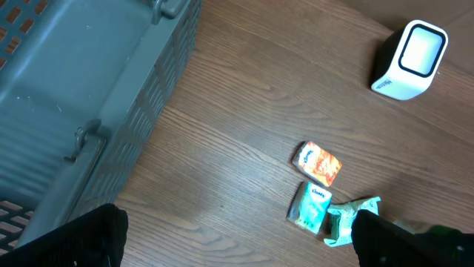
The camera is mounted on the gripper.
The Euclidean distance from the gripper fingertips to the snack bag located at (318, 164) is 35.7cm.
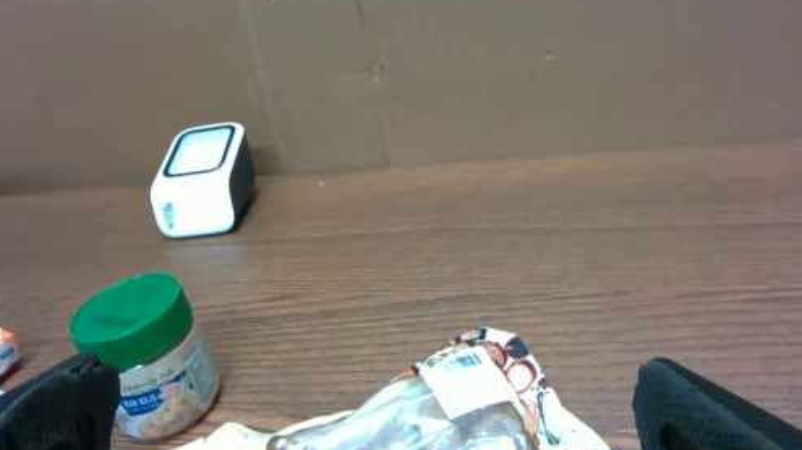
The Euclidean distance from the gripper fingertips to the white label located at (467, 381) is 20.6cm.
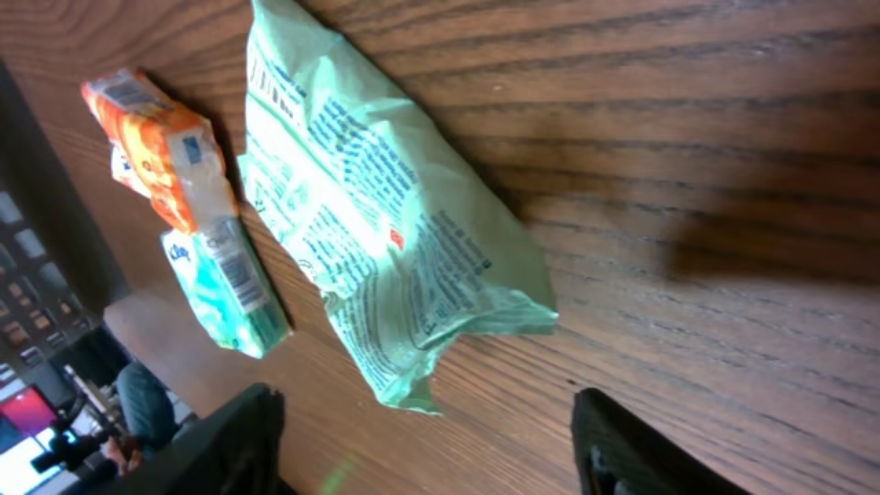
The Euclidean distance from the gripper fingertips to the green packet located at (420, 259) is 3.3cm.
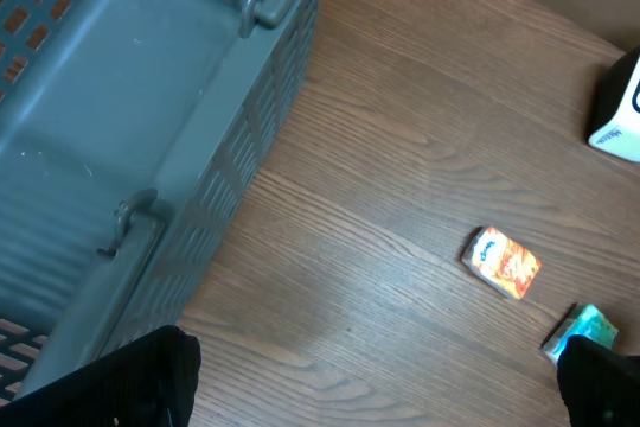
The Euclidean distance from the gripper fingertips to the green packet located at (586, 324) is 42.5cm.
